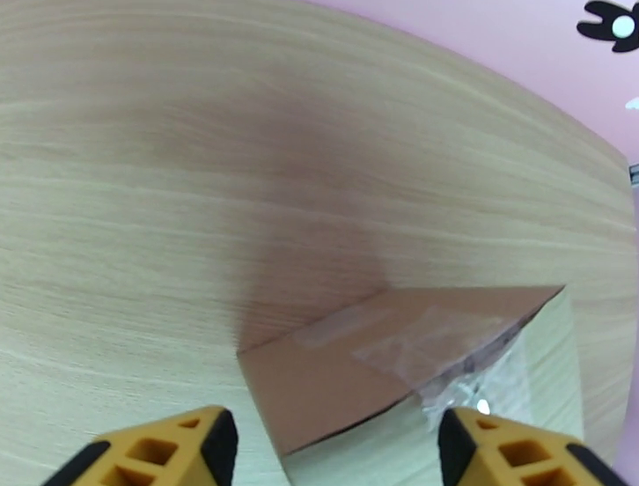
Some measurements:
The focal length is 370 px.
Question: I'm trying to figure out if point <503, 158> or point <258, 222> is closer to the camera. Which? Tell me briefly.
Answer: Closer: point <258, 222>

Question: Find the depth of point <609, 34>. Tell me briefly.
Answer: Depth: 9.7 inches.

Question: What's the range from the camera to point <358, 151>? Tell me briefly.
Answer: I'd say 11.6 inches.

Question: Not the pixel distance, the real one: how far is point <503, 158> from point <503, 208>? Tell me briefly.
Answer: I get 2.2 inches.

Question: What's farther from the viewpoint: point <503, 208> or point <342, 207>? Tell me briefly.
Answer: It would be point <503, 208>.

